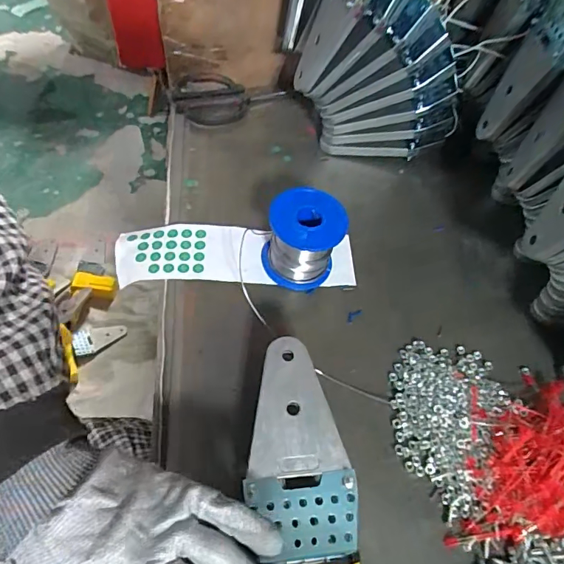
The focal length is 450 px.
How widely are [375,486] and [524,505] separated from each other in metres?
0.10

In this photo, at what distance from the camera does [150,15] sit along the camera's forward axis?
0.52m

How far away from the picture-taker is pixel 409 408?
1.149 ft

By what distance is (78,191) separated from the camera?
5.022 feet

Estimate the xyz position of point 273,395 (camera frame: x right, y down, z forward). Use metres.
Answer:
(-0.006, 0.076, 0.301)

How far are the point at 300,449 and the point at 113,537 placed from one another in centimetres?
11.8

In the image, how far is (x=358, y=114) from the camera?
457 mm

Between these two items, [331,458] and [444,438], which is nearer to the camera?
[331,458]

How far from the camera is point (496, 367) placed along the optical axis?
1.276 ft

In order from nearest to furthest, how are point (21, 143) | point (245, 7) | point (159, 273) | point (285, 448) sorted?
point (285, 448), point (159, 273), point (245, 7), point (21, 143)

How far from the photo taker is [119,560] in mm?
214

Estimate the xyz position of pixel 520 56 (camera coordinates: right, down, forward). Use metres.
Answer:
(0.212, -0.200, 0.397)

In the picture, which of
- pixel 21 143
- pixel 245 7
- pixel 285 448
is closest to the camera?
pixel 285 448

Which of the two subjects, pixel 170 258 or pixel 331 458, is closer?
pixel 331 458

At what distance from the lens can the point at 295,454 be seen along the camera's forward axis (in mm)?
285

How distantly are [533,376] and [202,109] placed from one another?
0.43m

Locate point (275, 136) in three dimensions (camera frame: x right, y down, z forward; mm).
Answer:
(-7, -164, 505)

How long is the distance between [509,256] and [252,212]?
10.63 inches

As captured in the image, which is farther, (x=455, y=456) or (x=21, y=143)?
(x=21, y=143)

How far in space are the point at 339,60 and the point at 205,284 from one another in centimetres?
23.5

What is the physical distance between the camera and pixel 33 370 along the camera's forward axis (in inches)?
9.59

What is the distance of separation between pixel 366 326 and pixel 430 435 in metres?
0.10

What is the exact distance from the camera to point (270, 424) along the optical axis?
292 millimetres
